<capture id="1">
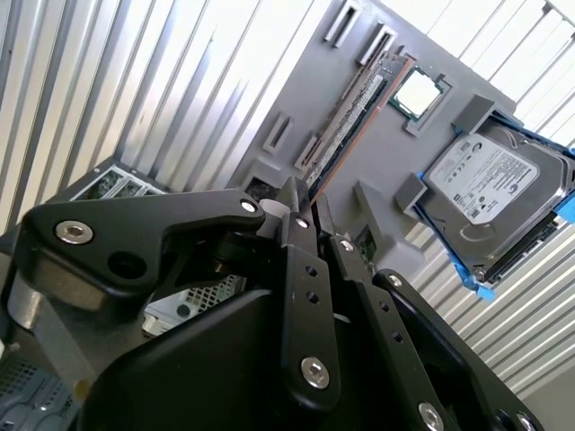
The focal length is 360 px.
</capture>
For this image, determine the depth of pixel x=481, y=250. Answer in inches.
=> ~10.4 in.
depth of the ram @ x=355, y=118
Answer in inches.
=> ~5.4 in.
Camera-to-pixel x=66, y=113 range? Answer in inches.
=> ~13.8 in.
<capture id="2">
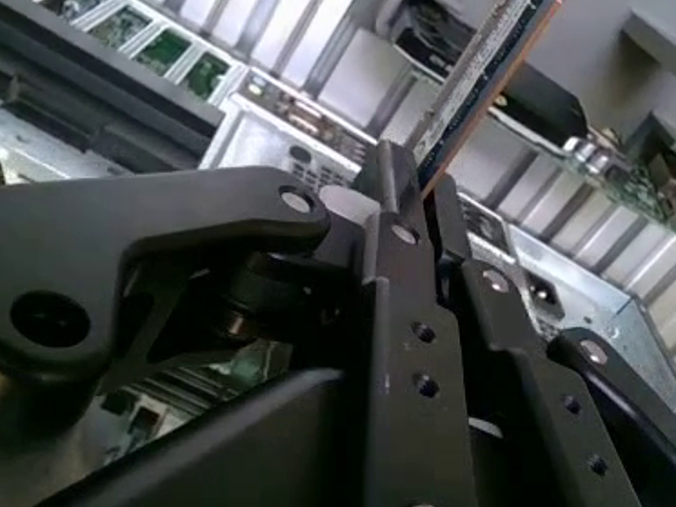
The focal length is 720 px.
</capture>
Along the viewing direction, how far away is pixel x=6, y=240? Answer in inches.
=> ~2.9 in.
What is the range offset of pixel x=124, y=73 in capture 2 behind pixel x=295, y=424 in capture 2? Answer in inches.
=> ~6.1 in.
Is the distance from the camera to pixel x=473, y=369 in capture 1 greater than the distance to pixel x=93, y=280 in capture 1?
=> Yes.
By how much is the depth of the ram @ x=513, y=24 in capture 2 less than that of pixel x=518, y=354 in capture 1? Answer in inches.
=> 15.0 in.
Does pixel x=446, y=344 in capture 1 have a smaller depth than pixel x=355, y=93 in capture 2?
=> Yes.
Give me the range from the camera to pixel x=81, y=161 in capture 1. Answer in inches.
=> ~14.7 in.
